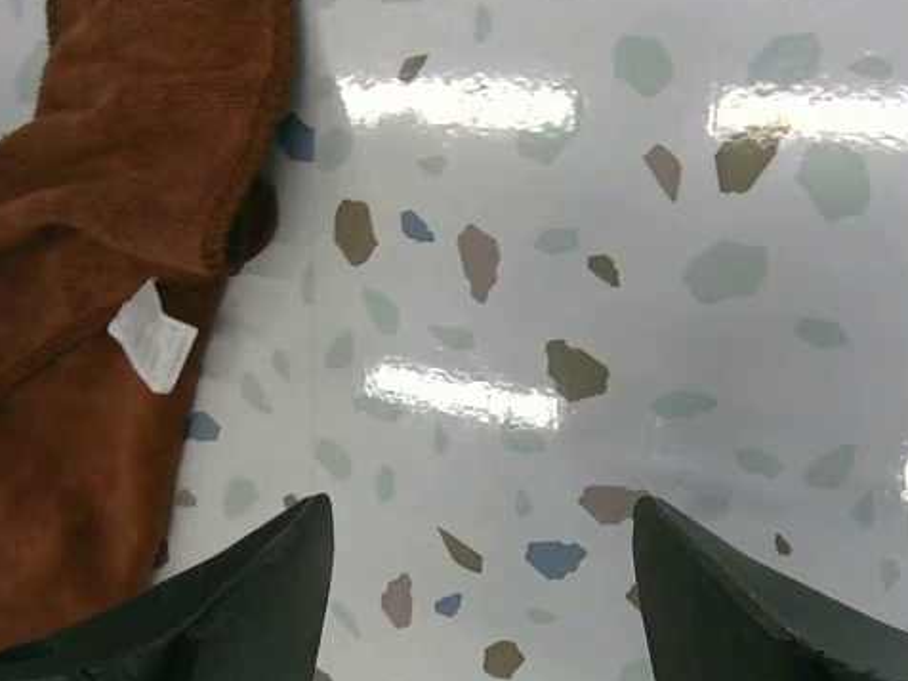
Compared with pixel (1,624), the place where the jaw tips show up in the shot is higher.
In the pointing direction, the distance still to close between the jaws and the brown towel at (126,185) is 4 in.
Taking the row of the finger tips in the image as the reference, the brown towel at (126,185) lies above it.
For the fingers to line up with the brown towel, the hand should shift 4 in left.
